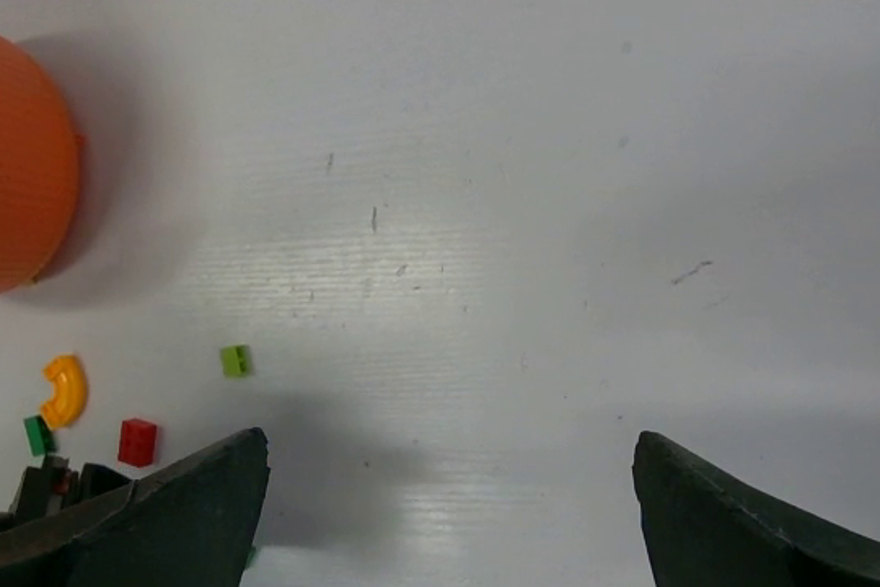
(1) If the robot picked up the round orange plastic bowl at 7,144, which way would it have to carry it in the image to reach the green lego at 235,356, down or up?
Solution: Down.
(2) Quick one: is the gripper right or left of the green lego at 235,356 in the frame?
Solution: Right.
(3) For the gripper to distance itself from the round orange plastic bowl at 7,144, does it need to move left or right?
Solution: Right.
